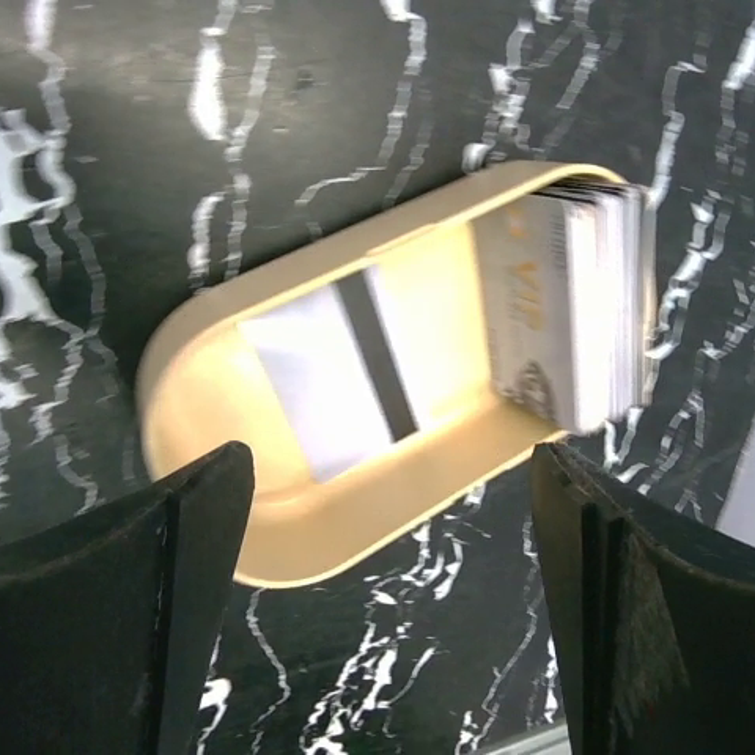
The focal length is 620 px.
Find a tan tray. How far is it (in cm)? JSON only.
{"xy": [205, 392], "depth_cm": 21.3}
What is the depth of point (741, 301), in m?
0.344
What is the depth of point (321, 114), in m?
0.203
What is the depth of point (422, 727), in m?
0.347
